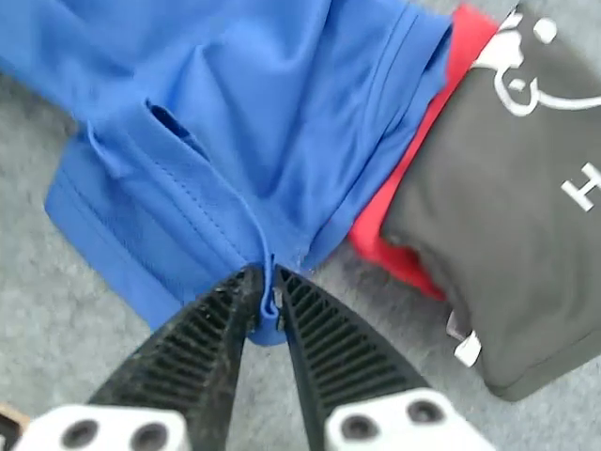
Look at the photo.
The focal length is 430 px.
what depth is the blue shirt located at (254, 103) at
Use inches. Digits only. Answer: 7.3
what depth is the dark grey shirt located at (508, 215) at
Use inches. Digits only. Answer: 8.1
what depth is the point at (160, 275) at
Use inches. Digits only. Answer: 7.0
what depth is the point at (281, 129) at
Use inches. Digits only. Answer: 7.5
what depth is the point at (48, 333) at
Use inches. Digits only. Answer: 7.5
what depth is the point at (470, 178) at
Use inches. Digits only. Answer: 7.9
